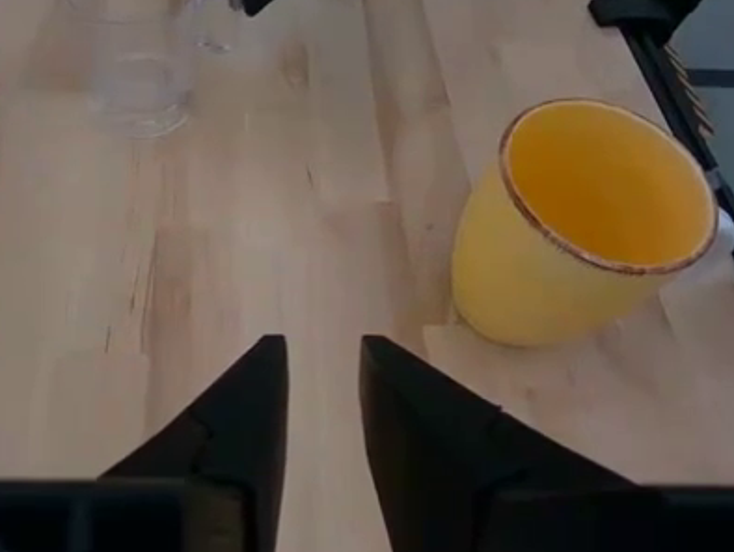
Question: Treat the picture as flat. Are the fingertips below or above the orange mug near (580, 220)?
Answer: below

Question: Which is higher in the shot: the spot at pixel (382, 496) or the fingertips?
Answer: the fingertips

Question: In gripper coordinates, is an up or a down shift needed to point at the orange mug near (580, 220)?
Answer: down

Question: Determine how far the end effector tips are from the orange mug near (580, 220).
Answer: 9 in

